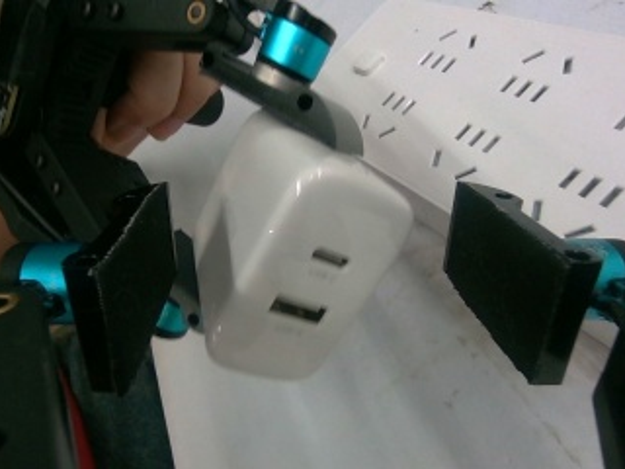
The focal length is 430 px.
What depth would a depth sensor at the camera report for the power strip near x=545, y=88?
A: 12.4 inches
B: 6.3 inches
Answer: B
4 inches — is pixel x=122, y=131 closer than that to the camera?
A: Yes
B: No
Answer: B
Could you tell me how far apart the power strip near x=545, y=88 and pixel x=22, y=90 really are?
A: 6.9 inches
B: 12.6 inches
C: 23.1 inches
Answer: A
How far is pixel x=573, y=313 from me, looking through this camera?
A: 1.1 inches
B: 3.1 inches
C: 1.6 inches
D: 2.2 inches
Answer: B
